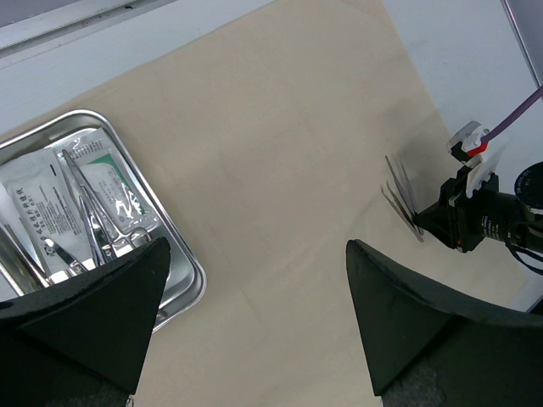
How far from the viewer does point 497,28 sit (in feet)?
1.920

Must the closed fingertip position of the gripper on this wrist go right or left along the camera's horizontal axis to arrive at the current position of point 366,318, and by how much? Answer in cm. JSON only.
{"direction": "right", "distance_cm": 4.0}

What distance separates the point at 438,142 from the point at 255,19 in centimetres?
33.6

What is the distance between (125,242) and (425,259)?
0.433 m

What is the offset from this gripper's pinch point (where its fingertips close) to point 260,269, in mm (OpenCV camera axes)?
(-8, 63, 284)

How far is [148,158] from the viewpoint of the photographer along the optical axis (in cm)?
39.3

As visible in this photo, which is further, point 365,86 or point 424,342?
point 365,86

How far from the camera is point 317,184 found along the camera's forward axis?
462 millimetres

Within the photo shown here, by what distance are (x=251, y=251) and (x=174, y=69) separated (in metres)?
0.245

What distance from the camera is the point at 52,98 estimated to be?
363 mm

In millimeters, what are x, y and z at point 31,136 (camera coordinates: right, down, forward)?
(-242, -72, 335)

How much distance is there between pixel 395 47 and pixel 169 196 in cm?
40.9

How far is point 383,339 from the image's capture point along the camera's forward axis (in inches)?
3.99

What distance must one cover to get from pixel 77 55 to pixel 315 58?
29.9 cm

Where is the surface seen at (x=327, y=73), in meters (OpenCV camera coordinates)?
(0.083, -0.190, 0.472)

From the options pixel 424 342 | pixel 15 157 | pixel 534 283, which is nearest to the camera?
pixel 424 342

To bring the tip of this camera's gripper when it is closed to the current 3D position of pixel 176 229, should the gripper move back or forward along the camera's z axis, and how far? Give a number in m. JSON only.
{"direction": "forward", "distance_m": 0.234}

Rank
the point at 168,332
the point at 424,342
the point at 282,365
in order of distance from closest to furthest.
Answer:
the point at 424,342
the point at 168,332
the point at 282,365

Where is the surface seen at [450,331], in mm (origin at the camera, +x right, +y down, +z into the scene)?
(35, 24, 64)

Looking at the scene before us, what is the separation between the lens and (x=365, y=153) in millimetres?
488

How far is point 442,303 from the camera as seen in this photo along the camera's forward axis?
0.077m

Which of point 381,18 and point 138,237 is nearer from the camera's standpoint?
point 138,237

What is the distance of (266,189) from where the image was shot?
438mm

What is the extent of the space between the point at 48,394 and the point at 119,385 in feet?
0.103

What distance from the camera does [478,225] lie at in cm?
39.8

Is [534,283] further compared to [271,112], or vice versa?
[534,283]

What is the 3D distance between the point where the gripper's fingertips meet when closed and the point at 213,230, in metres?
0.274
